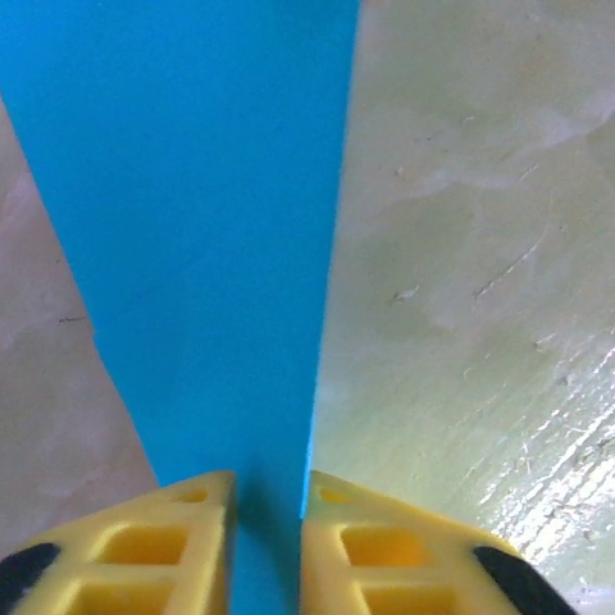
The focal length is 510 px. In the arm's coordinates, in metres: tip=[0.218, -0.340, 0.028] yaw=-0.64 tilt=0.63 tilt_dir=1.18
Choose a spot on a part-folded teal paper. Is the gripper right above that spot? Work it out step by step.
Part-folded teal paper: pixel (178, 124)
Where the gripper would land: (267, 460)
Offset right in the image ≈ -0.022 m
Offset up in the image ≈ 0.073 m
Image right, in the arm's axes = (cos(yaw), sin(yaw)) = (cos(-0.64), sin(-0.64)) = (0.802, -0.597)
Image up, in the arm's axes = (-sin(yaw), cos(yaw)) = (0.597, 0.802)
Move = offset right × image right + offset up × image up = -0.022 × (0.802, -0.597) + 0.073 × (0.597, 0.802) = (0.026, 0.072) m
Target = tip + move = (0.218, -0.340) + (0.026, 0.072) = (0.244, -0.268) m
Distance to move = √(0.026² + 0.072²) = 0.077 m
Lined up (within 0.02 m)? 0.077 ≥ 0.02, so no
